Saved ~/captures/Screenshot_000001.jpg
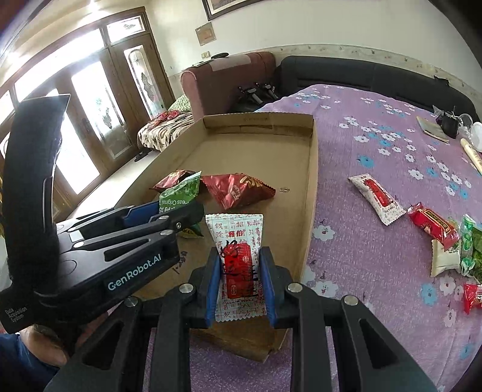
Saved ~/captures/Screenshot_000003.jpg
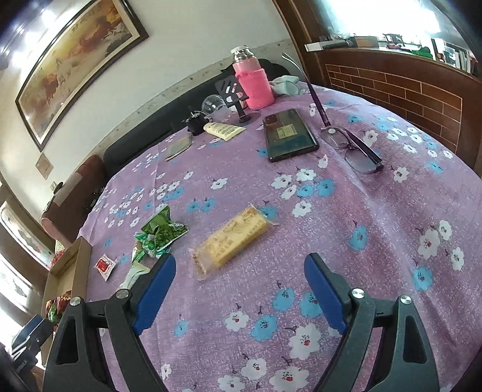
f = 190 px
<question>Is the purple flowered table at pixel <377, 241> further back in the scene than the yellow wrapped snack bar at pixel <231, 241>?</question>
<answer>no</answer>
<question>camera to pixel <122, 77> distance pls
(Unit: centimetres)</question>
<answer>115.2cm</answer>
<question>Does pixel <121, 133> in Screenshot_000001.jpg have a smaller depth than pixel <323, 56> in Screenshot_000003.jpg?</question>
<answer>no</answer>
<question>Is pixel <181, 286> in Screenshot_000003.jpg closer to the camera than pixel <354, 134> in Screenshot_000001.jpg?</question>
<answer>yes</answer>
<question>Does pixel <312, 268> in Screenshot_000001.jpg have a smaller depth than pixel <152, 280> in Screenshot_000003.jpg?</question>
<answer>no</answer>
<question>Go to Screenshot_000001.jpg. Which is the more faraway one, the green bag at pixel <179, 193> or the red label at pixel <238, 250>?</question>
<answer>the green bag</answer>
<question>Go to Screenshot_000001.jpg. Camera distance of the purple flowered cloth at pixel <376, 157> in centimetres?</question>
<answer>21.2cm</answer>
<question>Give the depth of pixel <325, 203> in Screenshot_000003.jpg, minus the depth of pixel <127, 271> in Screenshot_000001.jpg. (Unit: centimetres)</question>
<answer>10.6cm</answer>
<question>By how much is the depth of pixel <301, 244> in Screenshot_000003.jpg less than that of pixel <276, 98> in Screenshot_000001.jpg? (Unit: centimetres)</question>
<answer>114.0cm</answer>
